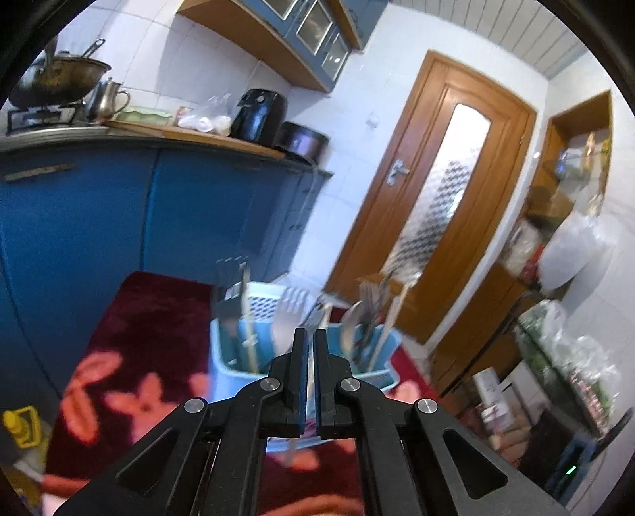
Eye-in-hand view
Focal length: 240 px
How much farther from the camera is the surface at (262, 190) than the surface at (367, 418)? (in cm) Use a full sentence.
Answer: From the camera, the surface at (262, 190) is more distant than the surface at (367, 418) by 87.6 cm.
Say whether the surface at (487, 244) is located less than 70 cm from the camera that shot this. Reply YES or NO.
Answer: NO
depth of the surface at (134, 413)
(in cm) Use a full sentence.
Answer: The depth at the surface at (134, 413) is 17.8 cm.
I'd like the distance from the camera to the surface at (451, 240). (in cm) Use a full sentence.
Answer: Measured from the camera, the surface at (451, 240) is 138.7 cm away.
